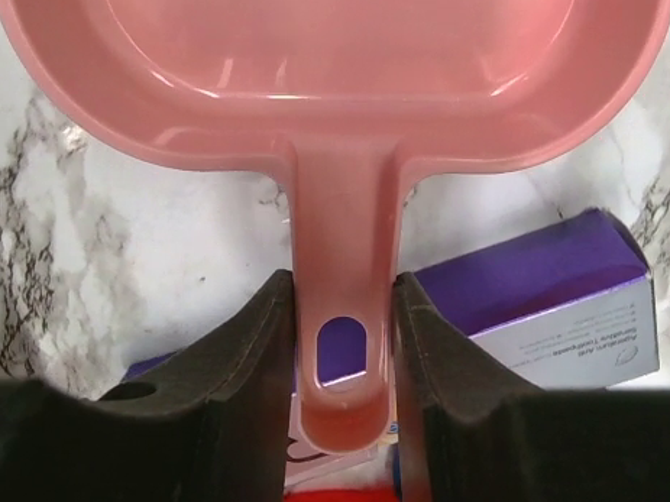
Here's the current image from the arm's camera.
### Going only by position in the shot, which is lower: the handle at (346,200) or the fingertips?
The fingertips

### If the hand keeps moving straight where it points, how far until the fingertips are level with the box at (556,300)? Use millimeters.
10 mm

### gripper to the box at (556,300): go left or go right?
Right

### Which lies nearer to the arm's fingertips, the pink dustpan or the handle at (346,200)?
The handle

